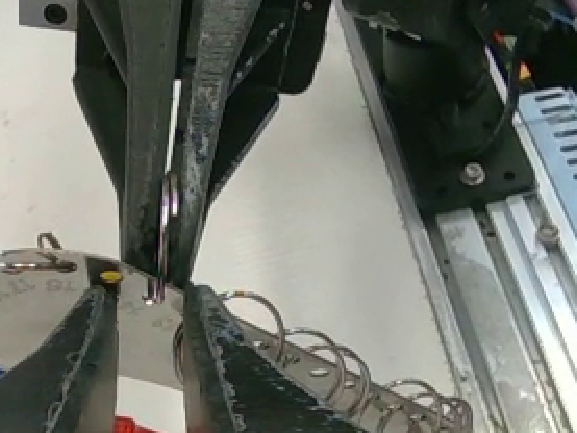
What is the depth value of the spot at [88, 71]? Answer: 19.4 centimeters
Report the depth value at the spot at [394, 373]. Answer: 46.2 centimeters
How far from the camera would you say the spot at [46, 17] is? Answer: 20.2 centimeters
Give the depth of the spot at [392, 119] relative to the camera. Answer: 54.6 centimeters
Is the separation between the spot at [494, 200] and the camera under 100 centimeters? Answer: yep
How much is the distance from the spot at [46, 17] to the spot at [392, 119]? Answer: 36.7 centimeters
